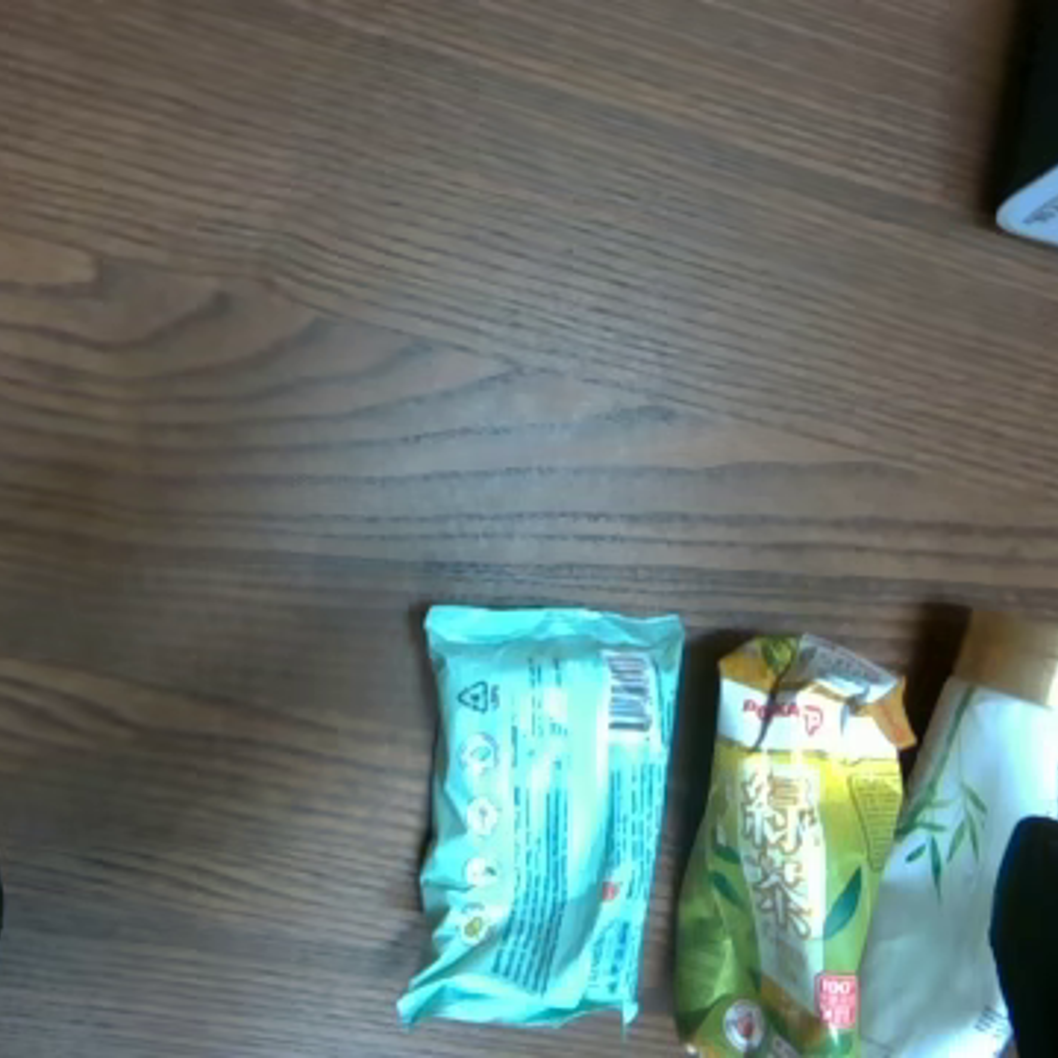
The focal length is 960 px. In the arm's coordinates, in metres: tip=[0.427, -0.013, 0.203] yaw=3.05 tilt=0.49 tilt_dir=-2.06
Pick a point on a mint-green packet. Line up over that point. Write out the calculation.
Mint-green packet: pixel (559, 677)
Going straight down, the gripper lands at: (349, 633)
Offset right in the image ≈ 0.062 m
Offset up in the image ≈ -0.012 m
Image right, in the arm's axes = (cos(yaw), sin(yaw)) = (cos(3.05), sin(3.05)) = (-0.996, 0.091)
Image up, in the arm's axes = (-sin(yaw), cos(yaw)) = (-0.091, -0.996)
Move = offset right * image right + offset up * image up = 0.062 * (-0.996, 0.091) + (-0.012) * (-0.091, -0.996) = (-0.061, 0.018) m
Goal = tip + move = (0.427, -0.013) + (-0.061, 0.018) = (0.366, 0.005) m
Length of the move = sqrt((-0.061)^2 + 0.018^2) = 0.064 m
Lined up before moving (within 0.02 m)? 0.064 >= 0.02, so no
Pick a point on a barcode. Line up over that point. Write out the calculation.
Barcode: pixel (633, 677)
Going straight down, the gripper lands at: (349, 633)
Offset right in the image ≈ 0.087 m
Offset up in the image ≈ -0.013 m
Image right, in the arm's axes = (cos(yaw), sin(yaw)) = (cos(3.05), sin(3.05)) = (-0.996, 0.091)
Image up, in the arm's axes = (-sin(yaw), cos(yaw)) = (-0.091, -0.996)
Move = offset right * image right + offset up * image up = 0.087 * (-0.996, 0.091) + (-0.013) * (-0.091, -0.996) = (-0.085, 0.021) m
Goal = tip + move = (0.427, -0.013) + (-0.085, 0.021) = (0.342, 0.008) m
Length of the move = sqrt((-0.085)^2 + 0.021^2) = 0.088 m
Lined up before moving (within 0.02 m)? 0.088 >= 0.02, so no
